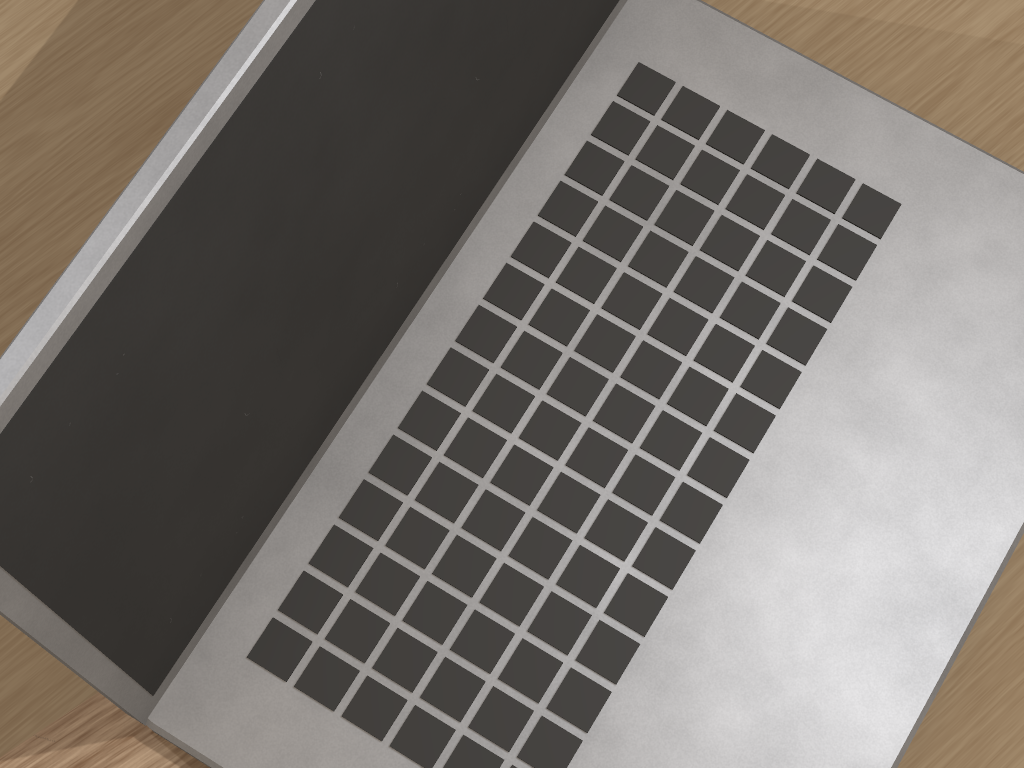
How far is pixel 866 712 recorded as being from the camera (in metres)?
0.649

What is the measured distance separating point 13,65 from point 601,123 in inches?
8.88

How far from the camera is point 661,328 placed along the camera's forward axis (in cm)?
69.2

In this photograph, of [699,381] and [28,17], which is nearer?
[699,381]

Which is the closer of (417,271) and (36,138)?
(417,271)

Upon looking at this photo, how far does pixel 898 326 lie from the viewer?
0.694m

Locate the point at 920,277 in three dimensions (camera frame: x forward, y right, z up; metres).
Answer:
(0.700, 0.147, 0.038)

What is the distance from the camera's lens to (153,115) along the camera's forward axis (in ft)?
2.402

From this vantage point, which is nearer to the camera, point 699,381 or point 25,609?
point 25,609

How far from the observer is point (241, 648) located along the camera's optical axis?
65.5 cm

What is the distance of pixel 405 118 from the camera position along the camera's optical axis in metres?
0.602

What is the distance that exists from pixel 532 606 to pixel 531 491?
40 mm

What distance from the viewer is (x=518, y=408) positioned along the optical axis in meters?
0.682

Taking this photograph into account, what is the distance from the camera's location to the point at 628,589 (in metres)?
0.661

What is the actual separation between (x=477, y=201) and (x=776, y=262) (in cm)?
11.0

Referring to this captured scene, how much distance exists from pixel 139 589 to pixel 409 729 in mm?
110

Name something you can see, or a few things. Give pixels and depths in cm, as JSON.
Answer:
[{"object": "laptop", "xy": [524, 401], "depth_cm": 68.3}]

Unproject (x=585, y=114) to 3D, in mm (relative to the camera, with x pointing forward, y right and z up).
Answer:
(720, 27, 100)
